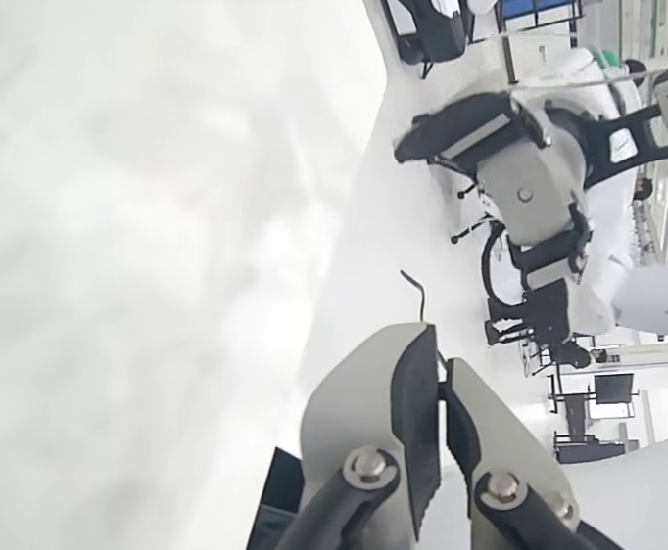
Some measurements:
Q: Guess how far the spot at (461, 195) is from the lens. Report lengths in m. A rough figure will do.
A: roughly 3.13m
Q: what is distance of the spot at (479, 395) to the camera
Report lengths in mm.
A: roughly 109mm
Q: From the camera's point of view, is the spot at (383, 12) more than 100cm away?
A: yes
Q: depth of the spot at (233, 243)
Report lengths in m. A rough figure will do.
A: roughly 0.34m
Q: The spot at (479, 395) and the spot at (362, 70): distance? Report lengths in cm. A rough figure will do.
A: roughly 53cm
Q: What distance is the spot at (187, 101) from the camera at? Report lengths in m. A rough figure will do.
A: roughly 0.33m
